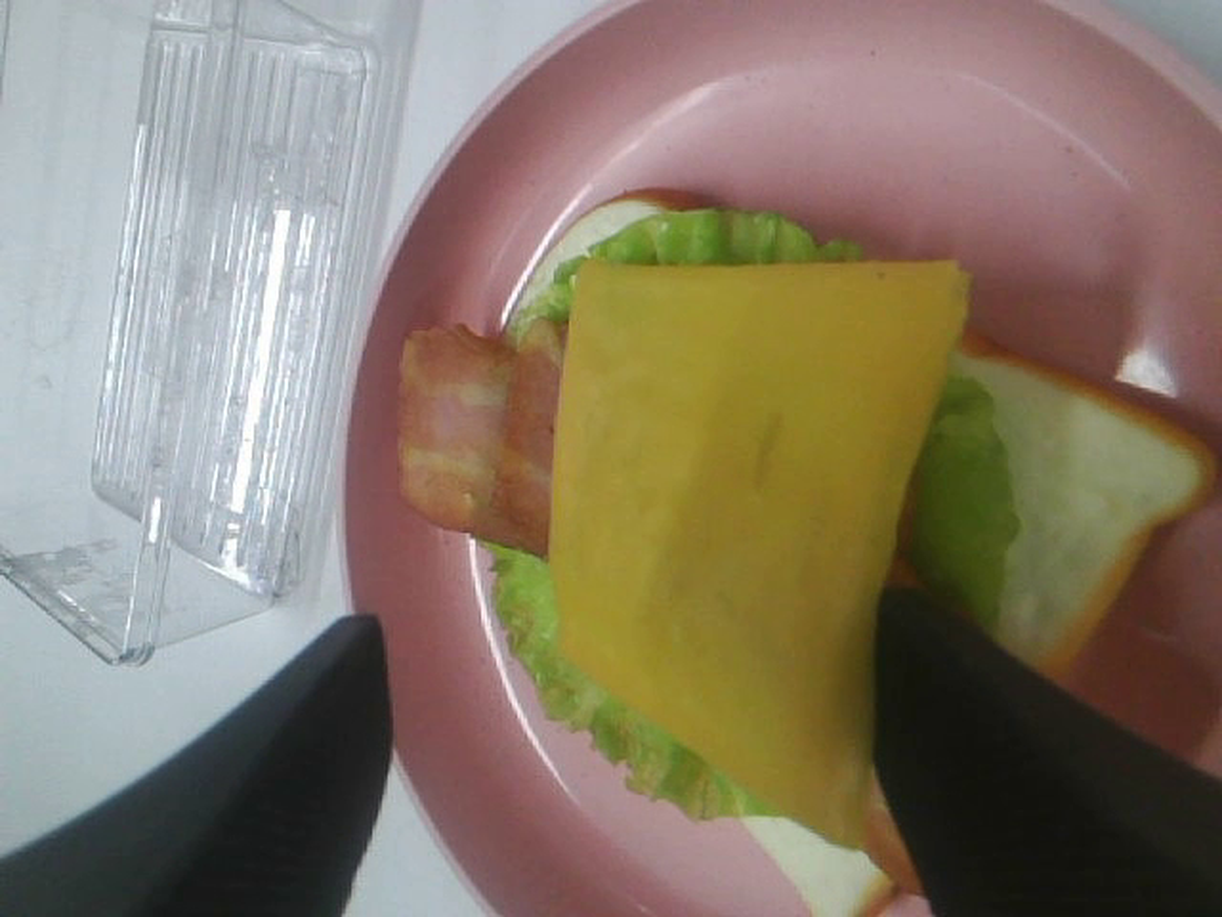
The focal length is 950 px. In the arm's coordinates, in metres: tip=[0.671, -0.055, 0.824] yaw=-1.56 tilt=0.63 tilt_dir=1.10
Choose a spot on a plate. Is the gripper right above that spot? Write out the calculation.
Plate: pixel (1028, 142)
Going straight down, the gripper lands at: (668, 639)
Offset right in the picture ≈ 0.033 m
Offset up in the picture ≈ 0.076 m
Picture right, in the arm's axes = (cos(yaw), sin(yaw)) = (cos(-1.56), sin(-1.56)) = (0.011, -1.000)
Picture up, in the arm's axes = (-sin(yaw), cos(yaw)) = (1.000, 0.011)
Move = offset right × picture right + offset up × picture up = 0.033 × (0.011, -1.000) + 0.076 × (1.000, 0.011) = (0.076, -0.032) m
Goal = tip + move = (0.671, -0.055) + (0.076, -0.032) = (0.747, -0.087) m
Length of the move = √(0.076² + (-0.032)²) = 0.082 m
Lined up (within 0.02 m)? 0.082 ≥ 0.02, so no
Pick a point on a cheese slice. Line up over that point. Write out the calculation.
Cheese slice: pixel (749, 405)
Going straight down, the gripper lands at: (668, 639)
Offset right in the picture ≈ 0.009 m
Offset up in the picture ≈ 0.033 m
Picture right, in the arm's axes = (cos(yaw), sin(yaw)) = (cos(-1.56), sin(-1.56)) = (0.011, -1.000)
Picture up, in the arm's axes = (-sin(yaw), cos(yaw)) = (1.000, 0.011)
Move = offset right × picture right + offset up × picture up = 0.009 × (0.011, -1.000) + 0.033 × (1.000, 0.011) = (0.033, -0.009) m
Goal = tip + move = (0.671, -0.055) + (0.033, -0.009) = (0.704, -0.064) m
Length of the move = √(0.033² + (-0.009)²) = 0.034 m
Lined up before moving (within 0.02 m)? 0.034 ≥ 0.02, so no
